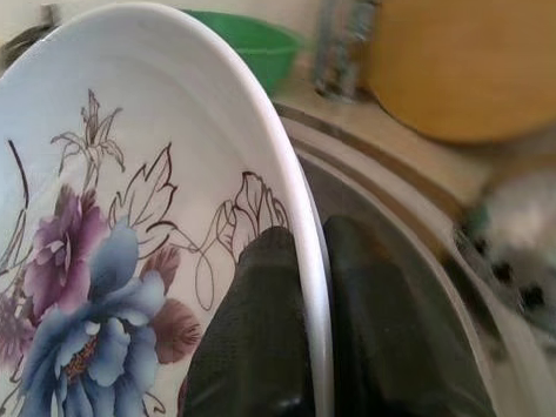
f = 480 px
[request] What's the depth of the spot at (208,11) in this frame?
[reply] About 17.0 in.
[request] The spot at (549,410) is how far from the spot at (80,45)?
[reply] Close to 7.8 in.
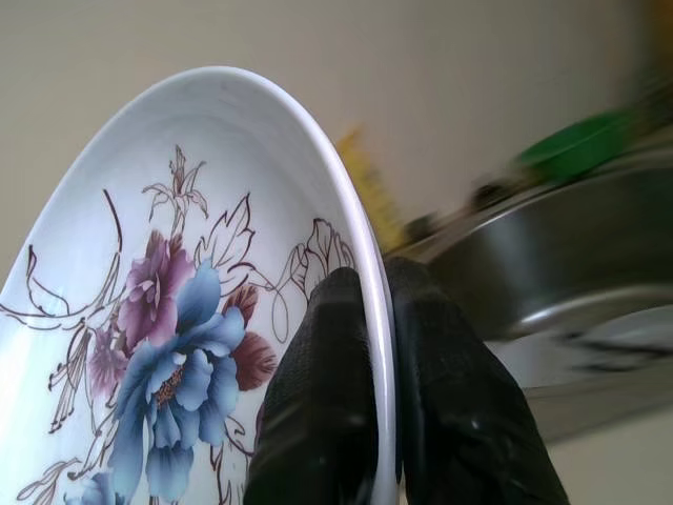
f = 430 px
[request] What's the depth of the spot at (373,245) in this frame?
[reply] About 3.0 in.
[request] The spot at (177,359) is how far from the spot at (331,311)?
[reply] Close to 3.4 in.
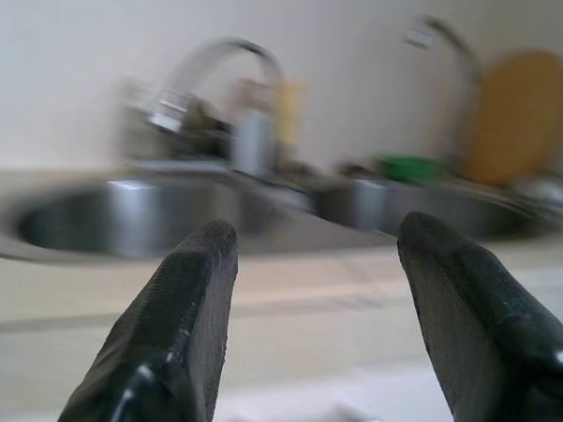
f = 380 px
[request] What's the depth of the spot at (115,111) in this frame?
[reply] About 30.5 in.
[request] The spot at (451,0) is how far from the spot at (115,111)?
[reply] Close to 30.5 in.
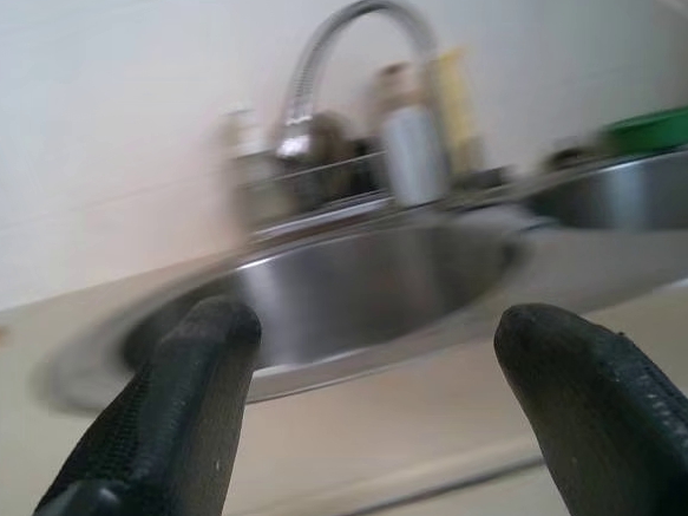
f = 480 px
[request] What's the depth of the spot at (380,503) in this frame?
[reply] About 5.6 in.
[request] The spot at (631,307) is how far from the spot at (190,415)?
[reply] Close to 8.2 in.
